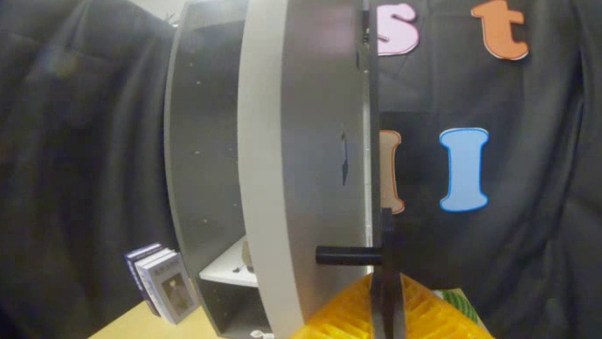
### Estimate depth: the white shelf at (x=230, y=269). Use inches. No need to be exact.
That's 22 in.

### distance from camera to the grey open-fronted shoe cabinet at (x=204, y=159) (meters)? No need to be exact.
It's 0.62 m away.

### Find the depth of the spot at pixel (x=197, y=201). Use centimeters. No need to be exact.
The depth is 59 cm.

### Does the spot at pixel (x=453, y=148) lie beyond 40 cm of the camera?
yes

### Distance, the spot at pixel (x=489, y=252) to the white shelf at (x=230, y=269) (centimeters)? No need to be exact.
approx 84 cm

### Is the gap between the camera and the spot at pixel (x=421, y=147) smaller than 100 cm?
yes

